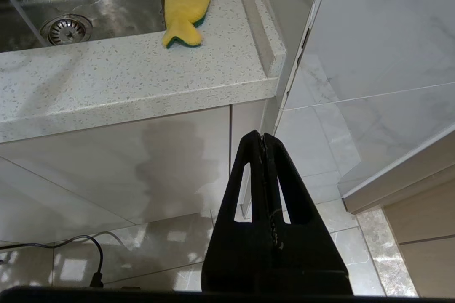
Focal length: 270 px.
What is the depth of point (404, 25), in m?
0.25
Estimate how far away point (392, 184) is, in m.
0.72
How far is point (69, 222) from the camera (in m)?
0.79
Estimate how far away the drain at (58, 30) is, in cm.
58.7
